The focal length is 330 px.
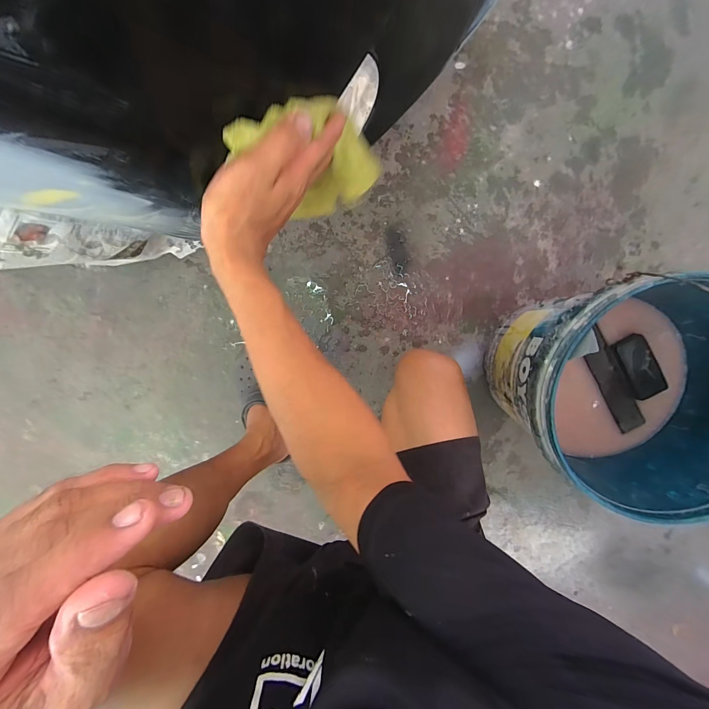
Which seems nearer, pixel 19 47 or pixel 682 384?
pixel 19 47

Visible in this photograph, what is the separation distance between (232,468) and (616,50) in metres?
1.083

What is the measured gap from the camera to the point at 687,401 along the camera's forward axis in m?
0.531

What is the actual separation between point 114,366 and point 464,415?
774mm

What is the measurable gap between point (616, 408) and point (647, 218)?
0.422 meters

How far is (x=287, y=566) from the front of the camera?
49.1 cm

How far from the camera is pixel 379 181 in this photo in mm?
672

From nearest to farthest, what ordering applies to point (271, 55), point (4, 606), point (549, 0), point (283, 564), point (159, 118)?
point (4, 606), point (159, 118), point (271, 55), point (283, 564), point (549, 0)

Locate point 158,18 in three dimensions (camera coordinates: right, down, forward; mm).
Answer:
(-134, -230, 223)

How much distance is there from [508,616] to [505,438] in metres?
0.616

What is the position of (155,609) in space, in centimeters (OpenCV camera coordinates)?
(-20.1, 25.7, 32.7)

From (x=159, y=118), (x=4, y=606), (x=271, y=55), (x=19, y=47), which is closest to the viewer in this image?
(x=4, y=606)

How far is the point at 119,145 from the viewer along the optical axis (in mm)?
228

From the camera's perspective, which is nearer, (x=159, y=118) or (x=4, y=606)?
(x=4, y=606)

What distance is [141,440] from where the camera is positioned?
0.783 m

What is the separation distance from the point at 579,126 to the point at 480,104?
0.683ft

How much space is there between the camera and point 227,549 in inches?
22.25

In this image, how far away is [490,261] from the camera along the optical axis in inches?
27.34

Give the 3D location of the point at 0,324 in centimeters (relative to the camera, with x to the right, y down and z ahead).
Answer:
(-86.5, -7.4, 79.5)

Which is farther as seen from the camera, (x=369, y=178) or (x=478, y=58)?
(x=478, y=58)

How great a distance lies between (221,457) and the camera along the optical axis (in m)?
0.556

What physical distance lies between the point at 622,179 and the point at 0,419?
151.7cm

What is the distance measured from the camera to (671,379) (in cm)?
54.4
